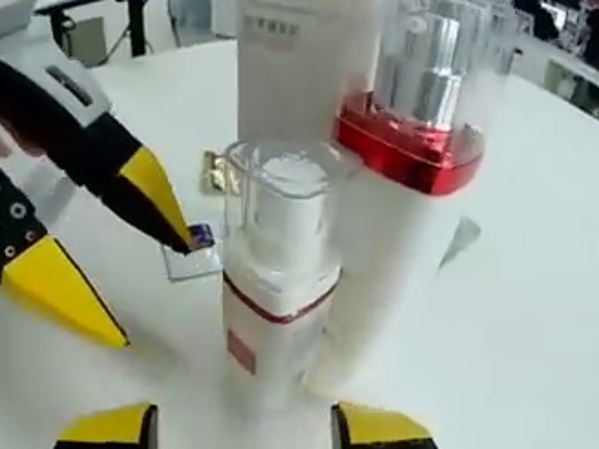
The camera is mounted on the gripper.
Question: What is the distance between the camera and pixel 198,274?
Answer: 217 millimetres.

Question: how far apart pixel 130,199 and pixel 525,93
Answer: Straight line: 838 millimetres.

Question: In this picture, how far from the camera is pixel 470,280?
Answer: Roughly 244 millimetres from the viewpoint.

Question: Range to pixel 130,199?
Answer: Pixel 130,199 sits about 147 millimetres away.

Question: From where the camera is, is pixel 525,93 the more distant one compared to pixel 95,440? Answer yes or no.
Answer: Yes.

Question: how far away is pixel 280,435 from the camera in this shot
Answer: Somewhere near 152 millimetres.

